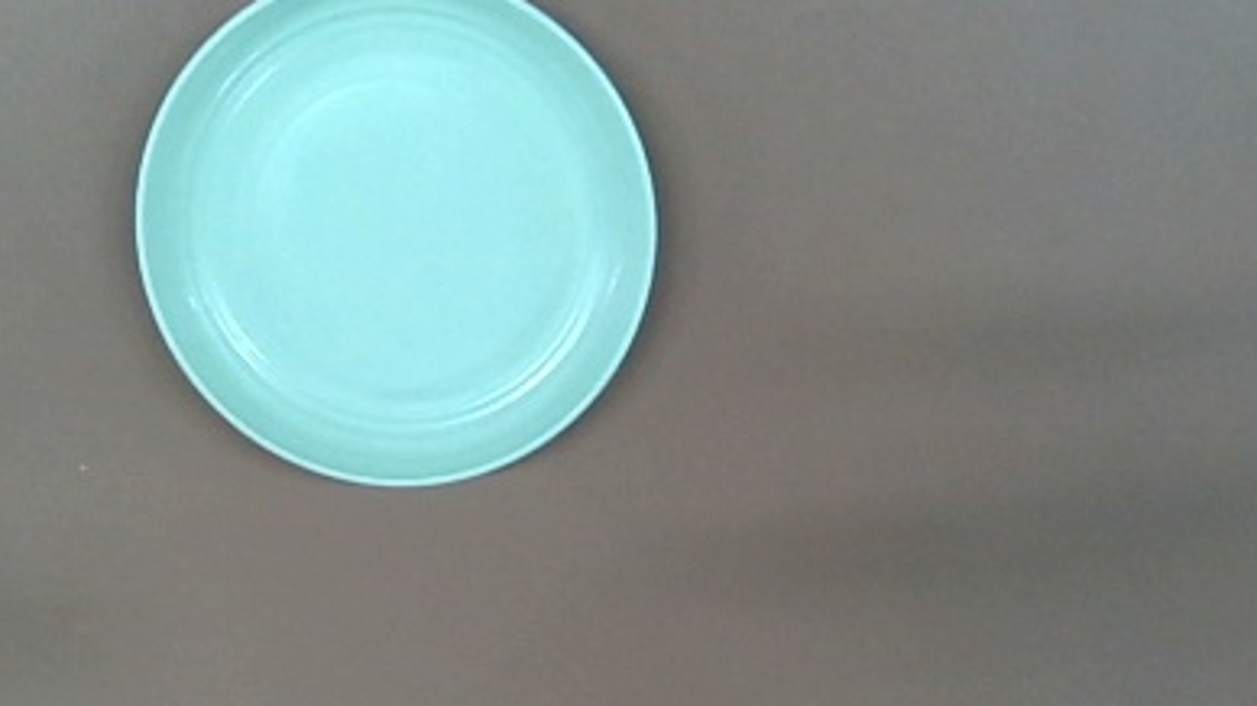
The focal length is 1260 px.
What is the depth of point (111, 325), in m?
0.512
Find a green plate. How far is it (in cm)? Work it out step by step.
Position in the image: (396, 225)
Endpoints: (134, 226), (659, 226)
Size in pixels = 659 − 134 = 525 px
Actual size ≈ 20.0 cm
Distance = focal length × actual size / size in pixels = 1260 × 20.0 / 525 = 48.0 cm
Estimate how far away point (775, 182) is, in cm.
50.0
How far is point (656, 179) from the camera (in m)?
0.498
